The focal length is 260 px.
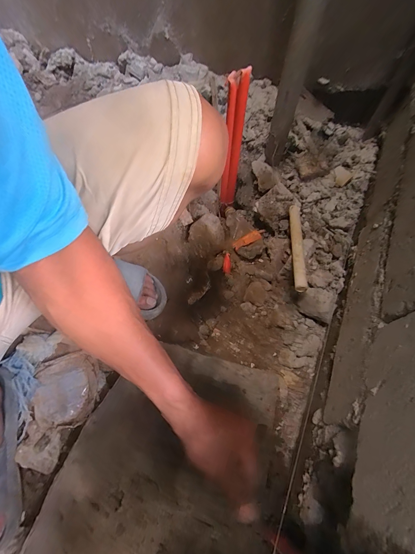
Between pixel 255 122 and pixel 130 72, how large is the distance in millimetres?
525

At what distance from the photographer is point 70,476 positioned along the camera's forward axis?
453 mm

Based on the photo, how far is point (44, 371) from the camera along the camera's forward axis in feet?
1.743

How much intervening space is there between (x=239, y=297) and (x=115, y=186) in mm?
438

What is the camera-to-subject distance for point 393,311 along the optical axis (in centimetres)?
34.3

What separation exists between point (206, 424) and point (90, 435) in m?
0.290

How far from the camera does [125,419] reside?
0.491 m

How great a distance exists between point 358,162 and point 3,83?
86.6cm

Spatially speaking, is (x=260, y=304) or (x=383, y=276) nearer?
(x=383, y=276)

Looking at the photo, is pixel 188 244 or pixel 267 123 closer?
pixel 188 244

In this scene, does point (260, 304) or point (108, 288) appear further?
point (260, 304)

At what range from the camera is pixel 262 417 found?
491 millimetres

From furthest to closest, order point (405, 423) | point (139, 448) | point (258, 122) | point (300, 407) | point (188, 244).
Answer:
point (258, 122), point (188, 244), point (300, 407), point (139, 448), point (405, 423)

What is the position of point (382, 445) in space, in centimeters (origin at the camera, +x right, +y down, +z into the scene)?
(17.5, 16.8, 26.4)

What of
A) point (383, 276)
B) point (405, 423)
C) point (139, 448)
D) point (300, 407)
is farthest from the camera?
point (300, 407)

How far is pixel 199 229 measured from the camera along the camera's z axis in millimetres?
691

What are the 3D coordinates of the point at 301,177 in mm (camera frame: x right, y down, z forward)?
(265, -280, 744)

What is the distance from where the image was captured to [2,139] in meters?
0.181

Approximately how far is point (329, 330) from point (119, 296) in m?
0.438

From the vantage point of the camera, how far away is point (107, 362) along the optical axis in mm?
313

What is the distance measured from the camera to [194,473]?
1.482ft

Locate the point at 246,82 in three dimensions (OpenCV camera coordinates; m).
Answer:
(0.078, -0.386, 0.524)

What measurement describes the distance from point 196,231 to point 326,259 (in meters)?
0.327
